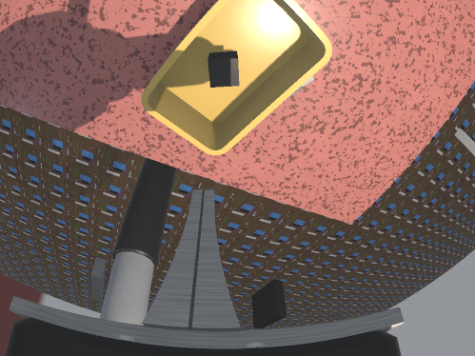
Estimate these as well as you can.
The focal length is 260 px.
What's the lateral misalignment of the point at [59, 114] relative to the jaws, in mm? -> 200 mm to the left
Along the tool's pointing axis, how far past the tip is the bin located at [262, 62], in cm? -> roughly 17.4 cm
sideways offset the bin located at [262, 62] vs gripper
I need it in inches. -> 1.8 in to the right
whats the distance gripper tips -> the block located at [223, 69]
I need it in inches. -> roughly 5.8 in
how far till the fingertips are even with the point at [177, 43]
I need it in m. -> roughly 0.177 m
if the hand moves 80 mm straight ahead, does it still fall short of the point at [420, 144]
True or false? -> true
